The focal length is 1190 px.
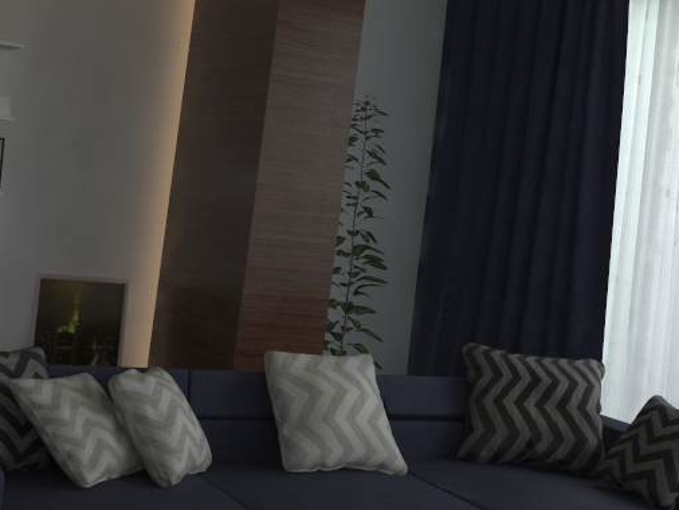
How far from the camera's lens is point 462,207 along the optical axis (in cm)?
675

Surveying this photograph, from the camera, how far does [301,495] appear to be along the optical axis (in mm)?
3951

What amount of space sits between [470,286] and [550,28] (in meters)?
1.49

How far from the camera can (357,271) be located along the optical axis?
6.43 meters

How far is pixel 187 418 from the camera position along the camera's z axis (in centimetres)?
402

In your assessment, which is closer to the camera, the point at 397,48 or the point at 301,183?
the point at 301,183

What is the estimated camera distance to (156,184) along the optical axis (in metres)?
6.40

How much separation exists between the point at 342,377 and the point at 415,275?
9.08 ft

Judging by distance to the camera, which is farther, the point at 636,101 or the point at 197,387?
the point at 636,101

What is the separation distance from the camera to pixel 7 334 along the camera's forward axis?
240 inches

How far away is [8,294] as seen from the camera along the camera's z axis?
6082 mm

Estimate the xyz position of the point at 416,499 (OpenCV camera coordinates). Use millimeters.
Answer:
(257, 807, 4077)

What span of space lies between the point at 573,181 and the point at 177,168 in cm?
205

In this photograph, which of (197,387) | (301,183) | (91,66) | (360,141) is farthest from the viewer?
(360,141)

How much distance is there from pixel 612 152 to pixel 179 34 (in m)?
2.39

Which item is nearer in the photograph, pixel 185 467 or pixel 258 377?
pixel 185 467

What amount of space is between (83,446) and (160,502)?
29 cm

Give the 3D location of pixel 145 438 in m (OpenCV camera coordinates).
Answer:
(-0.61, 0.57, 3.85)

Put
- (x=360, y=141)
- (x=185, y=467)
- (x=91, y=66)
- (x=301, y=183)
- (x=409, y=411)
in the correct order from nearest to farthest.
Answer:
(x=185, y=467), (x=409, y=411), (x=301, y=183), (x=91, y=66), (x=360, y=141)

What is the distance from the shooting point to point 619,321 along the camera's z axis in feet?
18.9

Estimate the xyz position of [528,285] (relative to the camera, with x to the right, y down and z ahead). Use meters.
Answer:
(0.97, 0.15, 6.17)

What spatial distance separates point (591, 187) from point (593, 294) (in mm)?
525

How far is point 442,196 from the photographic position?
273 inches
